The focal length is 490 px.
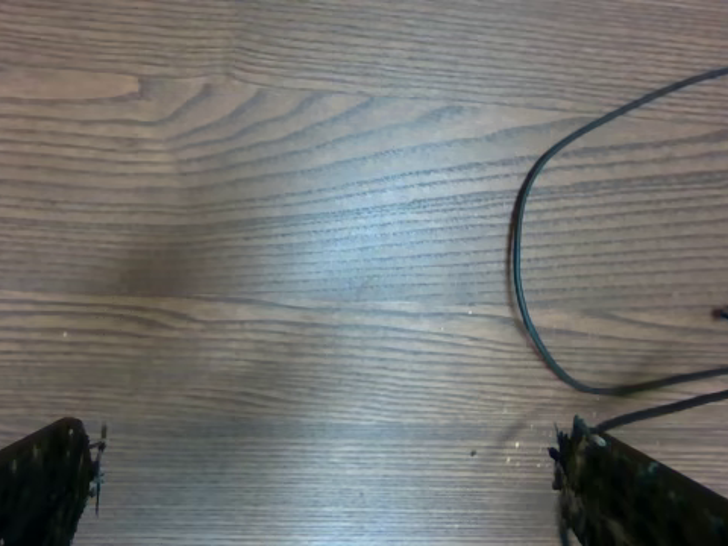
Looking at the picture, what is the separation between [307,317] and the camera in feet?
0.94

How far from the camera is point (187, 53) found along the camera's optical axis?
27.1 cm

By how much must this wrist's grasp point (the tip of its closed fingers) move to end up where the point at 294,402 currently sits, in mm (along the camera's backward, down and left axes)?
(-190, 42, 34)

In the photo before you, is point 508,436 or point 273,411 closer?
point 273,411

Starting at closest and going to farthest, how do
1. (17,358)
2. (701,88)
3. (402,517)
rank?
(17,358) < (402,517) < (701,88)

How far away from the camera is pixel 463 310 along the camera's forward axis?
0.30 metres

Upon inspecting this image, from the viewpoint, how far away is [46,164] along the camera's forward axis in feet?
0.85

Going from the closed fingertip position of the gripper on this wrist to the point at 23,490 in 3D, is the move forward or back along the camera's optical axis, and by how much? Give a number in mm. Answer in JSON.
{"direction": "back", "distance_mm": 22}

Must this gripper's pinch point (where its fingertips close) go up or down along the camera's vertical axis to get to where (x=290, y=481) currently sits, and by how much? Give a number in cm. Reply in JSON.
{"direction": "down", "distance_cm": 8.8}

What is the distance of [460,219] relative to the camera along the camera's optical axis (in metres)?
0.30

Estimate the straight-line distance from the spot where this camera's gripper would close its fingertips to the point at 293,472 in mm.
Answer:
211

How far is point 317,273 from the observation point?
0.29m

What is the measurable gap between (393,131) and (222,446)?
8.22 inches

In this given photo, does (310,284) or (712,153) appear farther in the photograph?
(712,153)

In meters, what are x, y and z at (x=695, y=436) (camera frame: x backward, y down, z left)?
(-0.329, 0.105, -0.214)

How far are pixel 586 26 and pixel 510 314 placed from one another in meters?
0.18

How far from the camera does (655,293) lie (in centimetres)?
32.2

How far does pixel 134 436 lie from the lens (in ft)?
0.89

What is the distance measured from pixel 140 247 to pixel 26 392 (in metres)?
0.10

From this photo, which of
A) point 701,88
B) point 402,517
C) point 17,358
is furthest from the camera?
point 701,88

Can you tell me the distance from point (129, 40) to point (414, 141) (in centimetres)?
17.1

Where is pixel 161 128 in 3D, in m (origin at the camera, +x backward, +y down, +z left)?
(-0.270, -0.081, 0.114)

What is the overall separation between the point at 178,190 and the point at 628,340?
28.9cm

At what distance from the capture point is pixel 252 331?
0.28m

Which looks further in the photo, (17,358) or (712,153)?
(712,153)

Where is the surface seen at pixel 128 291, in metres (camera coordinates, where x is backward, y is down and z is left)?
(-0.268, 0.011, 0.132)

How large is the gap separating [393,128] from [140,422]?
0.22 meters
